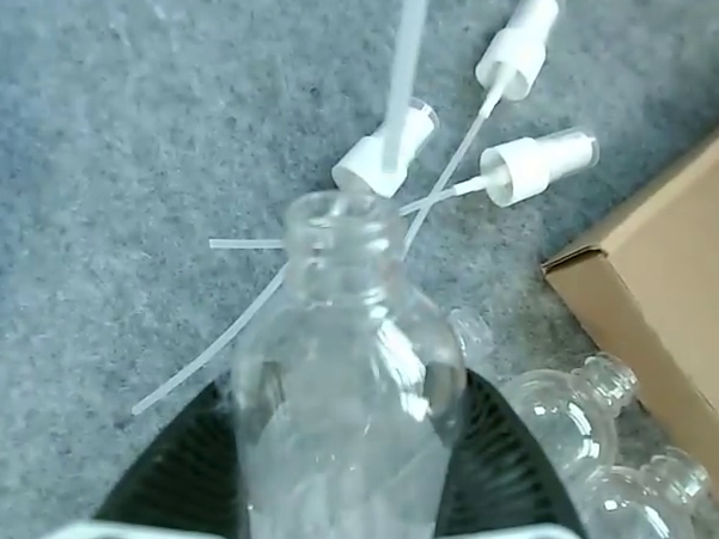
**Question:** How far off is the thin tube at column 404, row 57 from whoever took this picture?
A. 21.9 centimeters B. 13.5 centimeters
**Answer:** A

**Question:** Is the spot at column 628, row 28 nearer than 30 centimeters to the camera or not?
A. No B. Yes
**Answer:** B

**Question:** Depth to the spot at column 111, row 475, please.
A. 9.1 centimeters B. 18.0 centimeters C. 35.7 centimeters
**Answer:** B

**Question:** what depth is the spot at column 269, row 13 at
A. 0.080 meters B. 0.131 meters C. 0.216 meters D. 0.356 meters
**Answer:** C

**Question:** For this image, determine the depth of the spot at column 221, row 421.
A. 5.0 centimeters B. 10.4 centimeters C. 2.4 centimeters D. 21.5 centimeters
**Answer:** B

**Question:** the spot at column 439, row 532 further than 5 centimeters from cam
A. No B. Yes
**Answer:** B

